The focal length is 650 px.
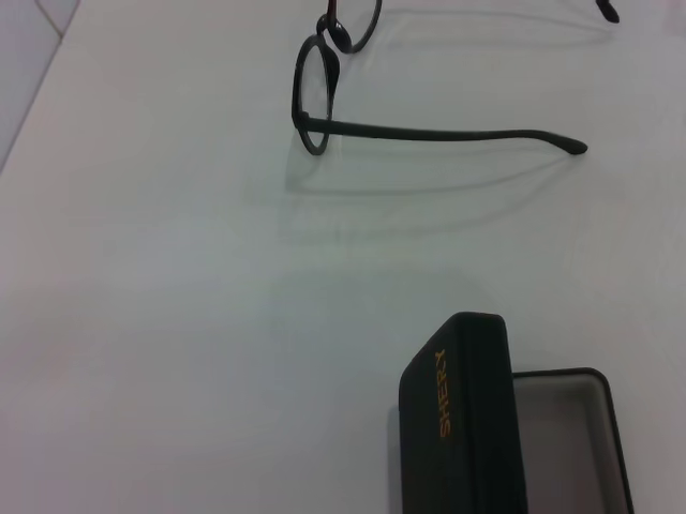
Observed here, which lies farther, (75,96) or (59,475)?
(75,96)

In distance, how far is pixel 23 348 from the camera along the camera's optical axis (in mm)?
341

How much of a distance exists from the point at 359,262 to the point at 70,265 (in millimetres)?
163

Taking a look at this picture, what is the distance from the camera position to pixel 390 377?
0.29m

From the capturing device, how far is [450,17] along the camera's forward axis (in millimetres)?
397

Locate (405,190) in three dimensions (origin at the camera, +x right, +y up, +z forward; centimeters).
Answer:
(3.6, 3.7, 33.8)

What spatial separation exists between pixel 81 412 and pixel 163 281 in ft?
0.25

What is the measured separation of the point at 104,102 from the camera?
0.43m

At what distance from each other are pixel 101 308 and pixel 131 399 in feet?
0.19

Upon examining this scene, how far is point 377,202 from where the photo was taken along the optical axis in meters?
0.34

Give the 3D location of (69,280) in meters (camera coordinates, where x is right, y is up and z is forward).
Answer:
(-0.145, -0.011, 0.357)

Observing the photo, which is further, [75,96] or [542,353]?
[75,96]

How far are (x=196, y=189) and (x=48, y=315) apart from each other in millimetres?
103

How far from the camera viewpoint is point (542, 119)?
0.34m

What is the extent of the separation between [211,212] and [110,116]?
0.380 ft

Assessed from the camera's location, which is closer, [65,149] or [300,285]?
[300,285]

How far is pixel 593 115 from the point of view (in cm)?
33.5

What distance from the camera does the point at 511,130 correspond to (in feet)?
1.12

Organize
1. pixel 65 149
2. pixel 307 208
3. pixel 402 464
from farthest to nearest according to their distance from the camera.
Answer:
1. pixel 65 149
2. pixel 307 208
3. pixel 402 464

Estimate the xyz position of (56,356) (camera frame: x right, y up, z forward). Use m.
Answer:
(-0.142, -0.049, 0.333)

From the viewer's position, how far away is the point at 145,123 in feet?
1.34

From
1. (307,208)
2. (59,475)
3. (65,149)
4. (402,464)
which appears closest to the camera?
(402,464)

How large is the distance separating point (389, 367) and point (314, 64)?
0.672 ft
